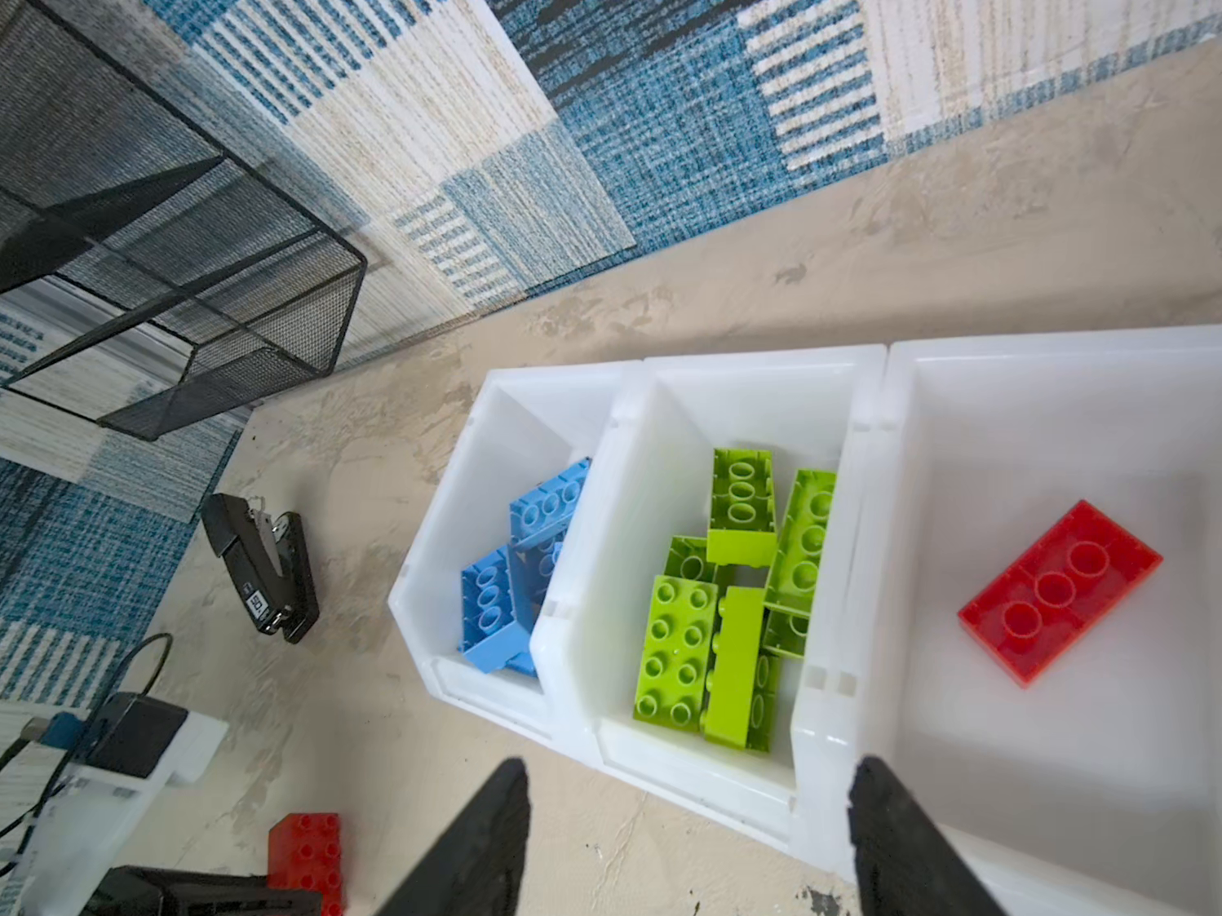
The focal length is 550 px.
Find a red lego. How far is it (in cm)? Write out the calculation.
Position in the image: (1088, 562)
Opposite edges: (990, 652), (1123, 529)
Size in pixels = √((1123 − 990)² + (652 − 529)²) = 181 px
True size ≈ 6.4 cm
Depth = focal length × true size / size in pixels = 550 × 6.4 / 181 = 19.4 cm
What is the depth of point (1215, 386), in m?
0.175
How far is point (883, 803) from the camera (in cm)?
8.1
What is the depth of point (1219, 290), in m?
0.245
